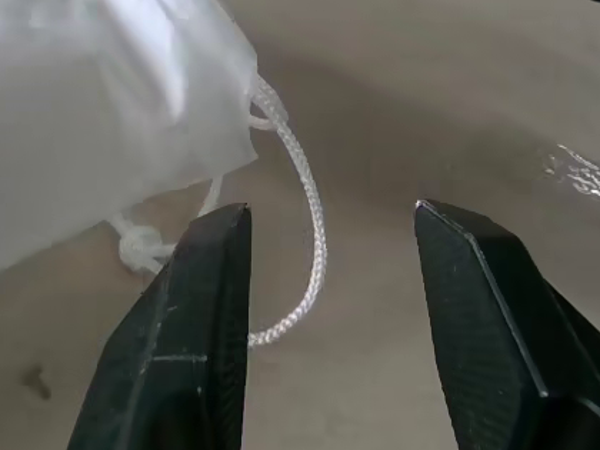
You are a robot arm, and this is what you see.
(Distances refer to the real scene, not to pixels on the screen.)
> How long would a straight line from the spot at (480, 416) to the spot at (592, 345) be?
0.016 m
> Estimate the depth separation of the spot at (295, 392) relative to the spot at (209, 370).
0.068 m
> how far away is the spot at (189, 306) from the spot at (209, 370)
0.009 m
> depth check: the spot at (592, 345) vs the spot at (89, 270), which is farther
The spot at (89, 270)
